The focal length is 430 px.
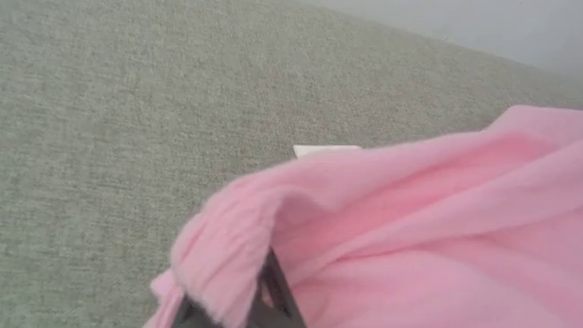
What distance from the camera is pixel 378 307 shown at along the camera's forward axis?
0.447ft

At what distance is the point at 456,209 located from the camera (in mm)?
163

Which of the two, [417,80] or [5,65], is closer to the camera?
[5,65]

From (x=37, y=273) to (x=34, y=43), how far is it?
0.099 metres

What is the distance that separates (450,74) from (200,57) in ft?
0.513

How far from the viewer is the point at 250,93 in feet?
0.618

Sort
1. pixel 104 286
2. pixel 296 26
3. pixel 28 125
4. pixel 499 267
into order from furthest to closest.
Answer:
pixel 296 26, pixel 499 267, pixel 28 125, pixel 104 286

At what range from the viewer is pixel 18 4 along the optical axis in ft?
0.579

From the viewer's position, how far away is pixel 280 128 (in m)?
0.179

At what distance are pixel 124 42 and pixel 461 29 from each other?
347 mm

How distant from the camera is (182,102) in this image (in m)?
0.169

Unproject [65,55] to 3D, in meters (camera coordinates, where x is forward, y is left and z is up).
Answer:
(0.165, 0.088, 0.042)

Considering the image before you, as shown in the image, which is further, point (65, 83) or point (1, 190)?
point (65, 83)

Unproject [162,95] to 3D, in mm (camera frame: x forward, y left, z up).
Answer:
(168, 51, 27)

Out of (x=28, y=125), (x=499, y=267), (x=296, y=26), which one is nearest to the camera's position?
(x=28, y=125)

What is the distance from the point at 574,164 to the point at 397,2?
259 mm

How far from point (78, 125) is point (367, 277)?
10.9cm

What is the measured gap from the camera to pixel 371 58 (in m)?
0.251

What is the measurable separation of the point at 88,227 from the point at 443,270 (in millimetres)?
116

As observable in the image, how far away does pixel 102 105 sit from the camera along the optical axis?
15.3 cm

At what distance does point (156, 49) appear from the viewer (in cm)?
18.7

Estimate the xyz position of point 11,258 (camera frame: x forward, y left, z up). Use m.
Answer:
(0.109, 0.075, -0.025)

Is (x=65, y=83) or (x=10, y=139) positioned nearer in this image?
(x=10, y=139)
